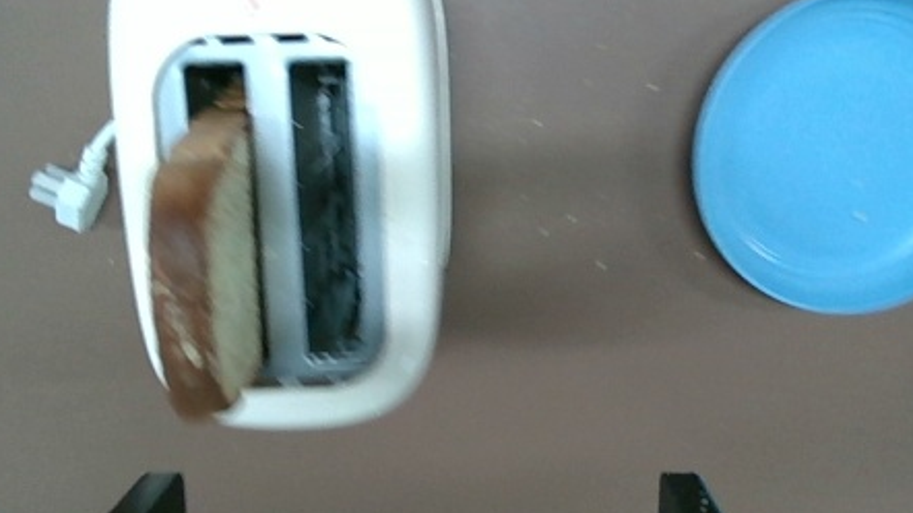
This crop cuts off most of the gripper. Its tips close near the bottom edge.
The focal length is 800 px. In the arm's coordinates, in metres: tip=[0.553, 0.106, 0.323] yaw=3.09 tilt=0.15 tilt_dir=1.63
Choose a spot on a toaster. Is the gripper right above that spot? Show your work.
Toaster: pixel (397, 54)
Going straight down, the gripper lands at: (444, 226)
Gap right in the image ≈ -0.017 m
Gap up in the image ≈ 0.075 m
Image right, in the arm's axes = (cos(yaw), sin(yaw)) = (cos(3.09), sin(3.09)) = (-0.999, 0.052)
Image up, in the arm's axes = (-sin(yaw), cos(yaw)) = (-0.052, -0.999)
Move = gap right * image right + gap up * image up = -0.017 * (-0.999, 0.052) + 0.075 * (-0.052, -0.999) = (0.013, -0.076) m
Goal = tip + move = (0.553, 0.106) + (0.013, -0.076) = (0.566, 0.030) m
Distance to move = sqrt(0.013^2 + (-0.076)^2) = 0.077 m
Lined up (within 0.02 m)? 0.077 >= 0.02, so no
